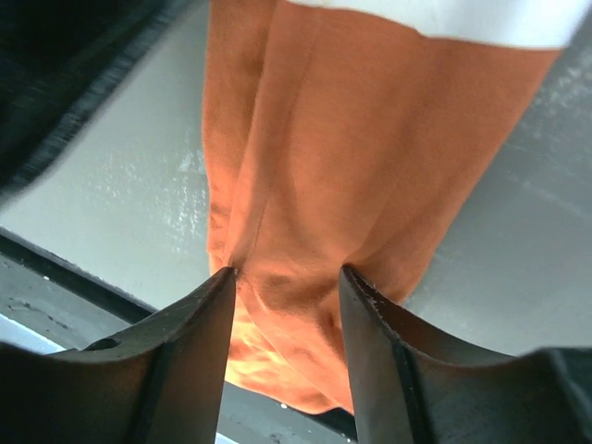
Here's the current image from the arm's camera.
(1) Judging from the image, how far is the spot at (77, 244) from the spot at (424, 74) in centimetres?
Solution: 22 cm
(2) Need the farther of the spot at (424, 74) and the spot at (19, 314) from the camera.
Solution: The spot at (19, 314)
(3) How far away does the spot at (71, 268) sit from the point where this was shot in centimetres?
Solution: 26 cm
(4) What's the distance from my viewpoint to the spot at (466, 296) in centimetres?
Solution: 14 cm
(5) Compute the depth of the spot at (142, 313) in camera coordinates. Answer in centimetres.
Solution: 27 cm
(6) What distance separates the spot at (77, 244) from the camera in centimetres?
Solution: 22 cm
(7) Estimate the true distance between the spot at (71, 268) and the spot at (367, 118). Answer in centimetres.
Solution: 25 cm
